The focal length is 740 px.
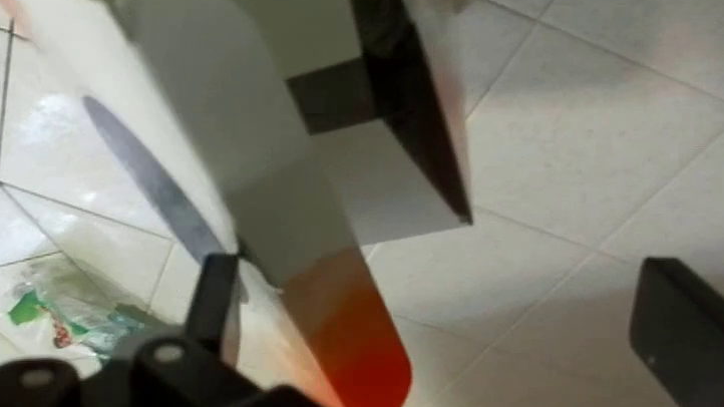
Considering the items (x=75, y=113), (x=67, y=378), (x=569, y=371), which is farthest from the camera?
(x=569, y=371)

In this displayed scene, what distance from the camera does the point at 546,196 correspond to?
1.297 ft

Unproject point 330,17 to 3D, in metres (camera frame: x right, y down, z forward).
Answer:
(-0.008, -0.043, 0.171)

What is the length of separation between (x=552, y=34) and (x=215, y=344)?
0.25m

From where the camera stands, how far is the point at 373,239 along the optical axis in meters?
0.23

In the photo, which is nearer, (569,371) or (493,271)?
(493,271)

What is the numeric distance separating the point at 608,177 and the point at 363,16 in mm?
243

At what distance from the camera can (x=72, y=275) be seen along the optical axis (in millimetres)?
464

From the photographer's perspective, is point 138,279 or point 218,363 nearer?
point 218,363

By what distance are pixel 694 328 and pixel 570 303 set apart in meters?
0.33

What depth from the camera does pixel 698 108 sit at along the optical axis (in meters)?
0.35

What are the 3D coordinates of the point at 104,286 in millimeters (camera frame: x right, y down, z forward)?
(-169, 55, 471)

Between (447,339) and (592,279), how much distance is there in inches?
4.03

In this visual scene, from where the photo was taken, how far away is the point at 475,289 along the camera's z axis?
452 mm

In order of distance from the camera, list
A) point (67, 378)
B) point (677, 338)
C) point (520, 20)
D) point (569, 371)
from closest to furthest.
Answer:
point (67, 378)
point (677, 338)
point (520, 20)
point (569, 371)

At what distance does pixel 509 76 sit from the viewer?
34.3 centimetres

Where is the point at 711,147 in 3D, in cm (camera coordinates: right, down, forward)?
(16.5, -2.7, 36.8)

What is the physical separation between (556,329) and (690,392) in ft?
1.12

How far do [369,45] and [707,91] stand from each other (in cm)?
22.3

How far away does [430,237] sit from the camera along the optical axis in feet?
1.38

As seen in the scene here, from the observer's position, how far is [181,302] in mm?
478

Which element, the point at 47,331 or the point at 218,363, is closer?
the point at 218,363

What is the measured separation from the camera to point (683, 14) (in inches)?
12.53
